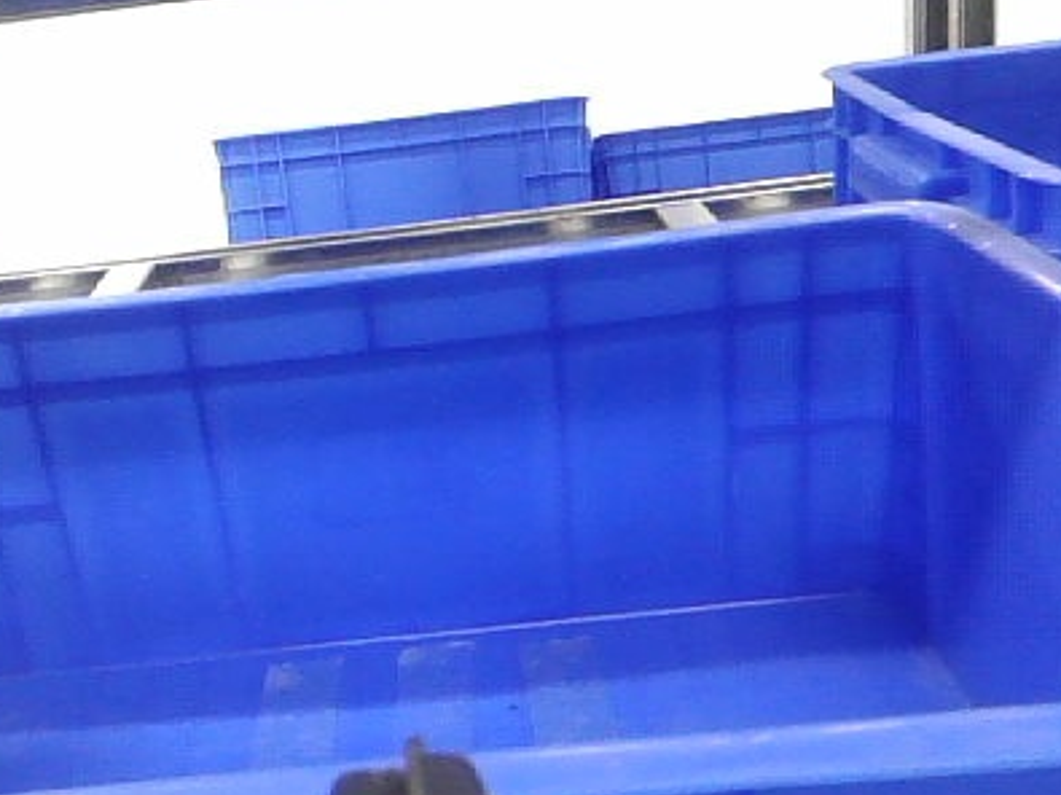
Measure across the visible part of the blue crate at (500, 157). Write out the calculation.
Physical span: about 43.2 cm
Edge pixels: (224, 192), (589, 148)
Span in pixels = sqrt((589 - 224)^2 + (192 - 148)^2) = 368 px
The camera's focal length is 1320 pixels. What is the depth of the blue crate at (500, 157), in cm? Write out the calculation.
Depth = focal length * physical span / span in pixels = 1320 * 43.2 / 368 = 155.0 cm
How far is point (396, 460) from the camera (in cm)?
52.0
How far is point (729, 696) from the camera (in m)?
0.495
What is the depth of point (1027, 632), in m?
0.422
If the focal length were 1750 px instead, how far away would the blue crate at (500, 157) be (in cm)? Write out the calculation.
Depth = focal length * physical span / span in pixels = 1750 * 43.2 / 368 = 205.4 cm
